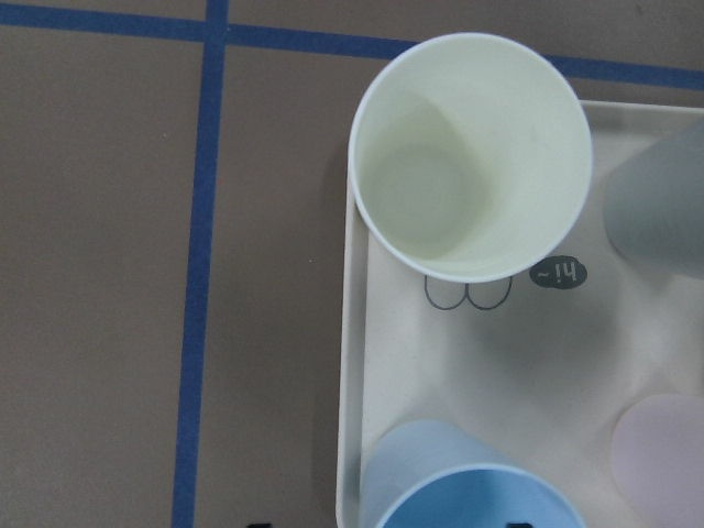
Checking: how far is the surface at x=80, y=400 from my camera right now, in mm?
230
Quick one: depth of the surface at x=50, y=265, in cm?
22.9
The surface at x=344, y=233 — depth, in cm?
24.0
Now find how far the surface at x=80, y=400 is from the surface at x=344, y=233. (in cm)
14.1
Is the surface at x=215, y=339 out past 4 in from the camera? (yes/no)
yes
